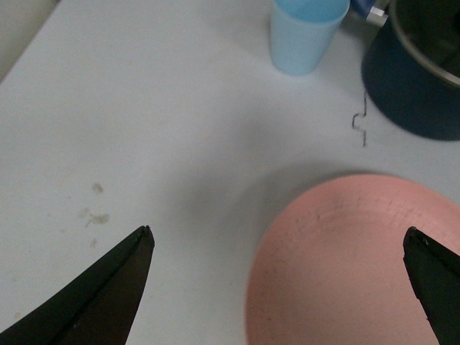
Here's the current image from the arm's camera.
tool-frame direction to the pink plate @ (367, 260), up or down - down
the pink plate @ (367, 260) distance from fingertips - 0.210 m
